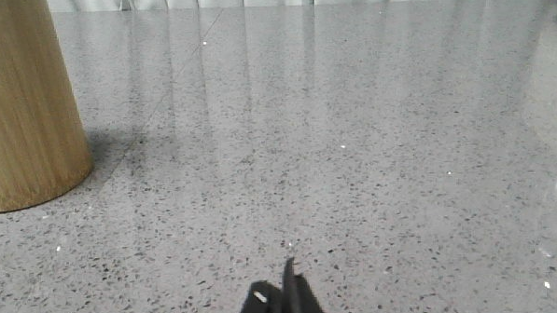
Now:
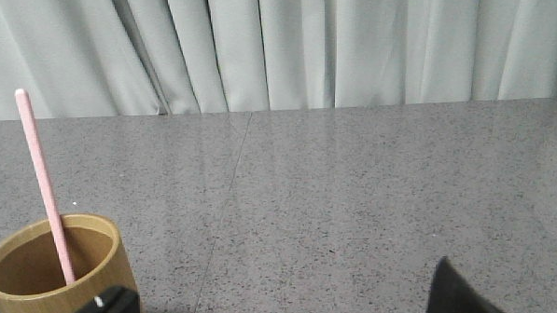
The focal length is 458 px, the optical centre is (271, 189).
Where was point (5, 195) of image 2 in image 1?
out of view
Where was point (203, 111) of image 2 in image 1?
[171, 7]
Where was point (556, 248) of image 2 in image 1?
[556, 82]
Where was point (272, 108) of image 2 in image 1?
[247, 4]
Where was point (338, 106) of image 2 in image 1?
[317, 3]
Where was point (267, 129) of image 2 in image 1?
[239, 17]
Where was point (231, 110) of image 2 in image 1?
[202, 6]
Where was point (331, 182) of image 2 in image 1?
[308, 47]
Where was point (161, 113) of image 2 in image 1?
[125, 8]
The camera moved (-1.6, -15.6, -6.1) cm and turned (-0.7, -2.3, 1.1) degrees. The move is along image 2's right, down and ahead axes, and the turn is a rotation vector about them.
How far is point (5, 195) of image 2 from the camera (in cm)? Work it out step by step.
Match in image 1: out of view, so can't triangulate
Depth by eye ≈ 60.3 cm
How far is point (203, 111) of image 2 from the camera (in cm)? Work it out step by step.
Match in image 1: (171, 7)
Lens distortion: small
With the camera's turn undone = (171, 7) rotated by (0.7, 2.3, -1.1) degrees = (186, 4)
Shift in y = 4 − 111 = -107 px
Pixels from centre = 4 − 189 = -185 px
Depth = (focal length × move down − pixels from centre × move ahead) ÷ shift = (458 × (-15.6) − (-185) × (-6.1)) ÷ (-107) = (-7144.8 − 1128.5) ÷ (-107) = -8273.3 ÷ (-107) = 77.3 cm
